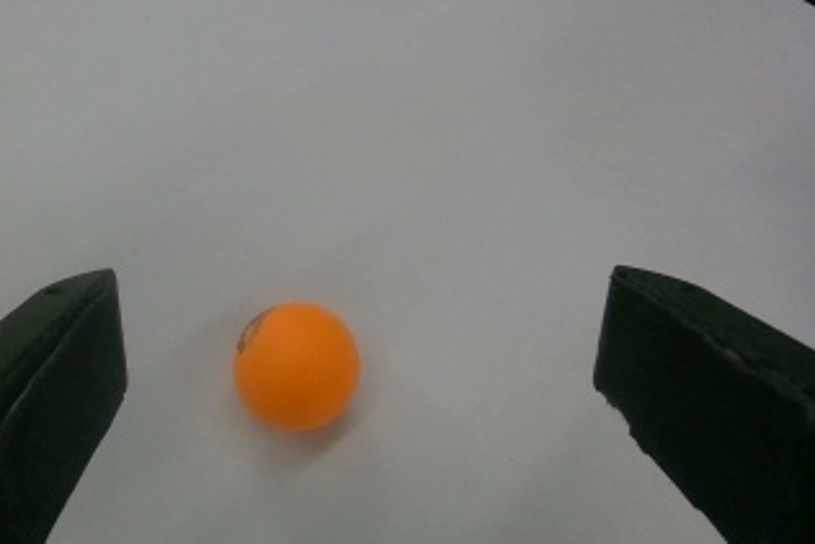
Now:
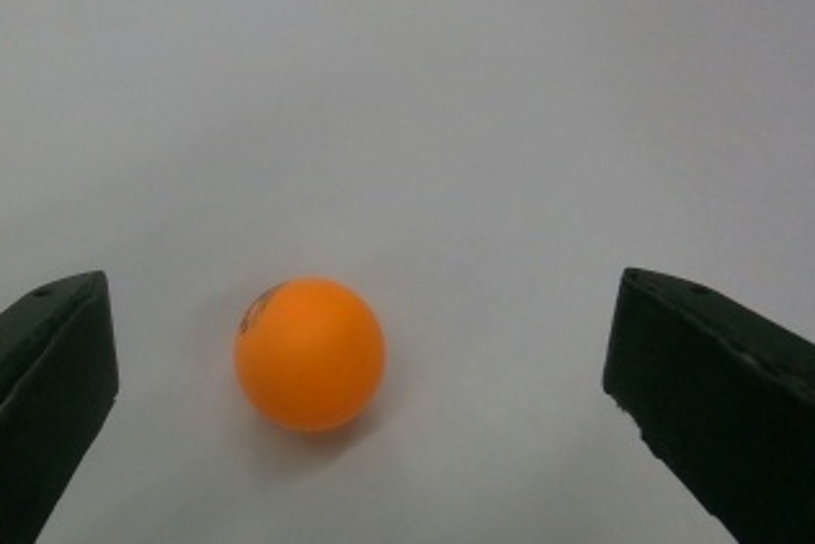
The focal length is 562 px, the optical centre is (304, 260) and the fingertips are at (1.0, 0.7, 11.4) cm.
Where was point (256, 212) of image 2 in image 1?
[240, 246]
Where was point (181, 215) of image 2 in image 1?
[175, 252]
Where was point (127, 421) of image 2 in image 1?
[137, 431]
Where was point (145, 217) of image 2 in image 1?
[143, 256]
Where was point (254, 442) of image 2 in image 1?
[252, 443]
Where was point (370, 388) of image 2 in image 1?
[349, 391]
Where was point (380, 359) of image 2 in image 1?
[356, 366]
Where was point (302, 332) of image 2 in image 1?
[290, 348]
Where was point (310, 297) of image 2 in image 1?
[295, 319]
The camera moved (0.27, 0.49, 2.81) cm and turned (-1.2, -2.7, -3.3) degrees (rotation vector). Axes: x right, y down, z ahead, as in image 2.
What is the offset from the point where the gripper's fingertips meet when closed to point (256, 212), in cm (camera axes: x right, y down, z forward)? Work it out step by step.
Match in image 1: (240, 246)
Lens distortion: small
Corrected for the turn = (240, 246) rotated by (1.2, 2.7, 3.3) degrees = (268, 231)
Parallax in y = 231 - 212 = 19 px
Pixels from centre = 231 - 260 = -29 px
Depth = (focal length * move down - pixels from centre * move ahead) / parallax = (562 * 0.49 - (-29) * 2.81) / 19 = (275.38 - (-81.49)) / 19 = 356.87 / 19 = 18.8 cm
Right of the camera = (x - centre x) * depth / focal length = (256 - 304) * 18.8 / 562 = -1.6 cm
Down from the camera = (y - centre y) * depth / focal length = (212 - 260) * 18.8 / 562 = -1.6 cm
Offset = (right, down, depth) - fingertips = (-1.6, -1.6, 18.8) - (1.0, 0.7, 11.4) = (-2.6, -2.3, 7.4) cm
Between the fingers? no
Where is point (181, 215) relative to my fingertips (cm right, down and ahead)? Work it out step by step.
Match in image 1: (175, 252)
Lens distortion: small
Corrected for the turn = (175, 252) rotated by (1.2, 2.7, 3.3) degrees = (204, 234)
Parallax in x = 204 - 181 = 23 px
Pixels from centre = 204 - 304 = -100 px
Depth = (focal length * move right - pixels from centre * move ahead) / parallax = (562 * 0.27 - (-100) * 2.81) / 23 = (151.74 - (-281)) / 23 = 432.74 / 23 = 18.8 cm
Right of the camera = (x - centre x) * depth / focal length = (181 - 304) * 18.8 / 562 = -4.1 cm
Down from the camera = (y - centre y) * depth / focal length = (215 - 260) * 18.8 / 562 = -1.5 cm
Offset = (right, down, depth) - fingertips = (-4.1, -1.5, 18.8) - (1.0, 0.7, 11.4) = (-5.1, -2.2, 7.4) cm
Between the fingers? no
